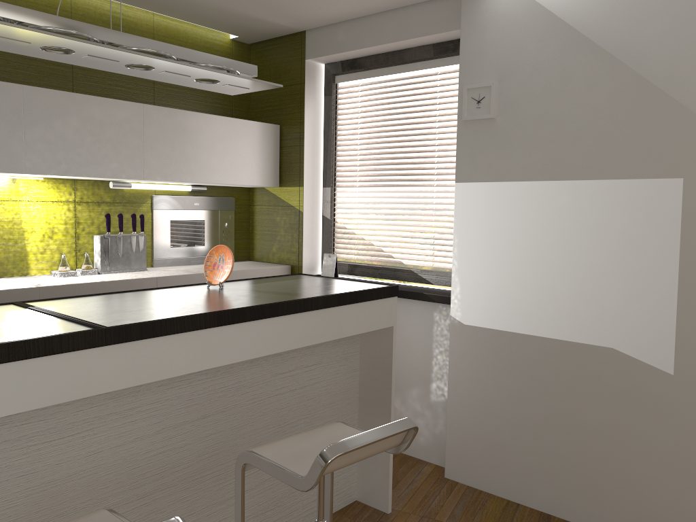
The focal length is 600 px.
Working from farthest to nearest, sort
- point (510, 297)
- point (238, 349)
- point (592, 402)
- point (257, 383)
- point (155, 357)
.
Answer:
point (510, 297), point (592, 402), point (257, 383), point (238, 349), point (155, 357)

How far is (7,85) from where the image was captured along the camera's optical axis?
2.88 metres

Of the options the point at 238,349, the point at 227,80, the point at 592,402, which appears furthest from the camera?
the point at 592,402

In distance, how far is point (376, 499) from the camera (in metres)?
3.01

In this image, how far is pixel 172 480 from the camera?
2.24 meters

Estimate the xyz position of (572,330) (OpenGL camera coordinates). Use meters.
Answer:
(1.07, -0.33, -2.87)

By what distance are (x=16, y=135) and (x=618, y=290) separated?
2.93 m

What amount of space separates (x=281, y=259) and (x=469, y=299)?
158 cm

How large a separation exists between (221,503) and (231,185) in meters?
2.21

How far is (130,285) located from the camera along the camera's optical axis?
10.8ft

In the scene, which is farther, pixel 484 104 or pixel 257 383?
pixel 484 104

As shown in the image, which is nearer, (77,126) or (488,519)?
(488,519)

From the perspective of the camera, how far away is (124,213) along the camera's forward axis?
3.74m

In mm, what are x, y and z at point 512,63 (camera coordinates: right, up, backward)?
(815, 980, -2992)

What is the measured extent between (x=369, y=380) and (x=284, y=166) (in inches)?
72.6

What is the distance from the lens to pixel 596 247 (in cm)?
278

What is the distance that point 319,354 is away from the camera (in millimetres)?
2801

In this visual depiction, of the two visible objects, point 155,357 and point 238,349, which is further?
point 238,349

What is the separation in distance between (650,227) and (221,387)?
6.37 ft

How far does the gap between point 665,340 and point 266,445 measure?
70.5 inches

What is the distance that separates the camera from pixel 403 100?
379 centimetres

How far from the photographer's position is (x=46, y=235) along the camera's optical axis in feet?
11.1

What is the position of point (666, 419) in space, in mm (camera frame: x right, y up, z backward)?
(1386, -691, -2624)
